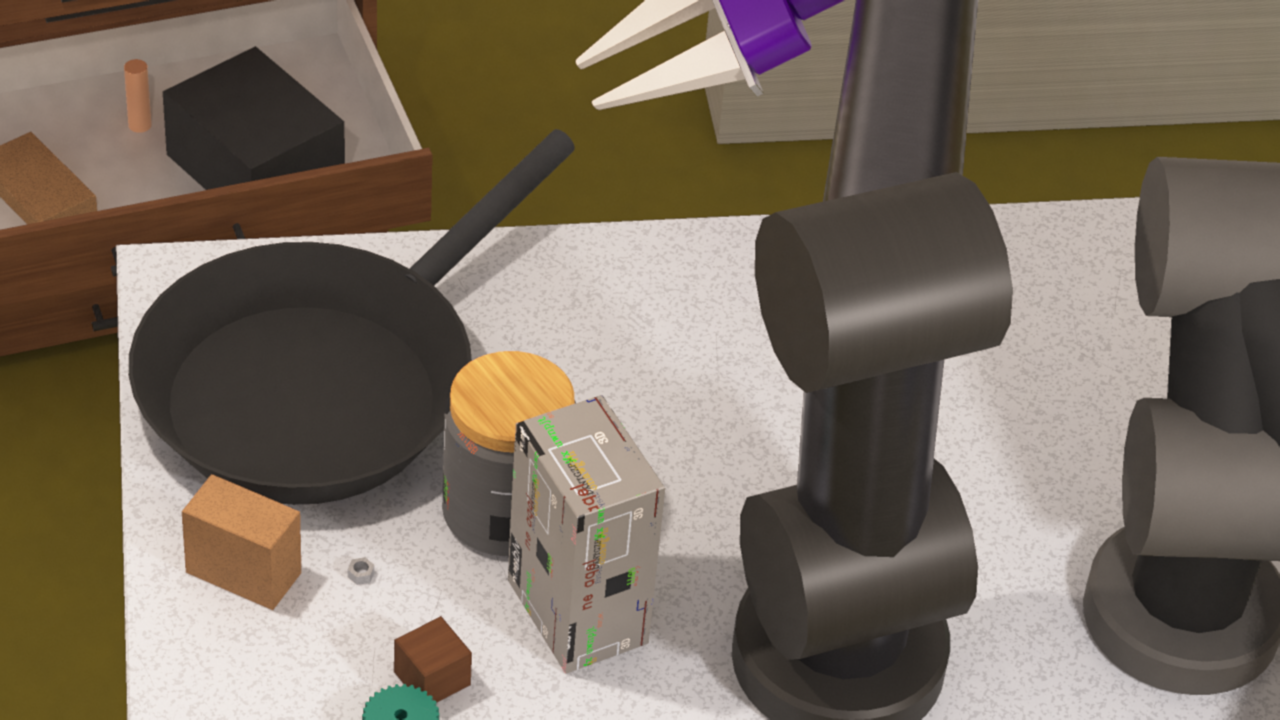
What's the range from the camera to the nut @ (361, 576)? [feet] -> 6.6 ft
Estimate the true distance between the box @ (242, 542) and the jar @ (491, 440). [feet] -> 0.6 ft
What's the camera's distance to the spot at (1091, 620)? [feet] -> 6.6 ft
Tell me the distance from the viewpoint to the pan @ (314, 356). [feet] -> 7.0 ft
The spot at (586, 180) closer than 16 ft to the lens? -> Yes
